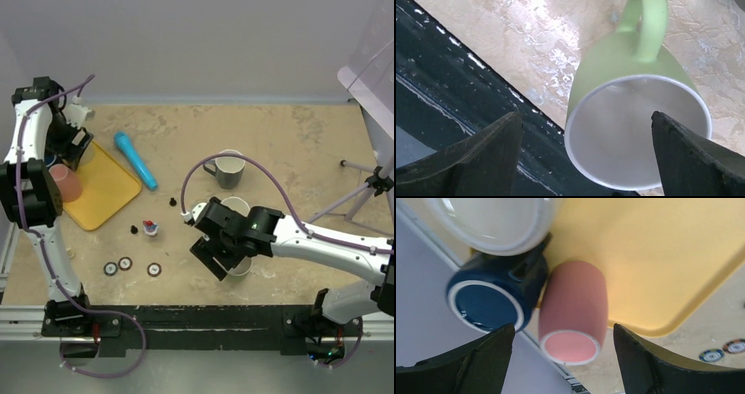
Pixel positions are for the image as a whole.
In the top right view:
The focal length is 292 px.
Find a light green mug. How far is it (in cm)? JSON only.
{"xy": [632, 102], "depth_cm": 24.8}
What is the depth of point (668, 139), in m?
0.123
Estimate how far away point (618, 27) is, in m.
0.213
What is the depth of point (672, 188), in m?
0.117
